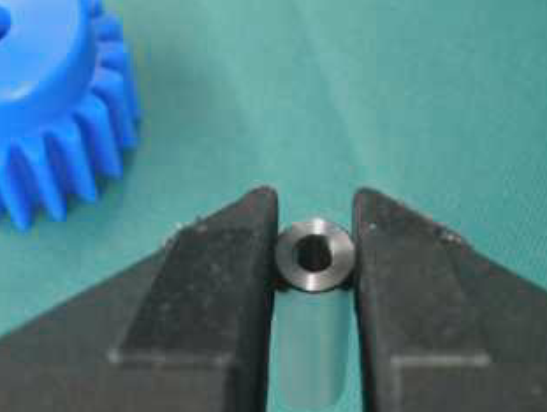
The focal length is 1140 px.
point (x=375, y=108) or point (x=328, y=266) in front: Point (x=328, y=266)
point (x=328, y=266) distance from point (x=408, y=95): 18 cm
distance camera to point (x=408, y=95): 32 cm
